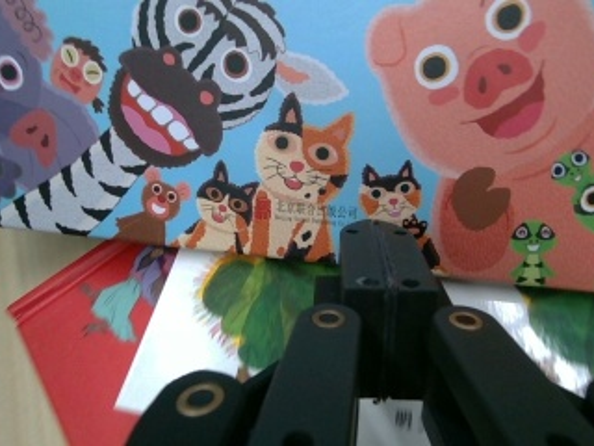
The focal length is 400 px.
[INFO] distance from camera to the red book near (78, 326): 13.6 centimetres
[INFO] which nearer pixel (156, 342) vs pixel (78, 264): pixel (156, 342)
[INFO] the animal cover near (338, 112) depth: 9.0 centimetres
[INFO] the animal cover near (338, 112) ↔ the red book near (78, 326) distance: 10.9 centimetres
[INFO] sensor-to-pixel (275, 78) distance: 9.1 centimetres
[INFO] pixel (156, 342) ↔ pixel (78, 264) distance: 4.8 centimetres
